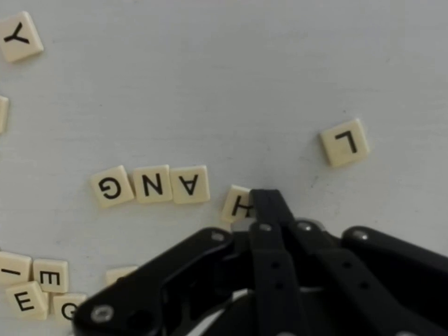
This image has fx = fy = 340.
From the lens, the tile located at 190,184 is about 0.18m away.
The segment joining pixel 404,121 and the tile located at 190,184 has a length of 0.11m.
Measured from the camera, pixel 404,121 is 0.17m away.
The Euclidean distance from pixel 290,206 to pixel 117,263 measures 0.10m.
